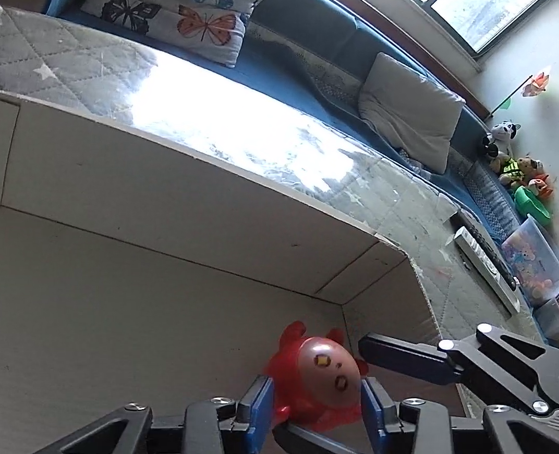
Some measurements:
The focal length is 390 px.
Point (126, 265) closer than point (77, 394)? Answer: no
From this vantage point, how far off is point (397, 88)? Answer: 72.8 in
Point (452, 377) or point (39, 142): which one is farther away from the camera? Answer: point (452, 377)
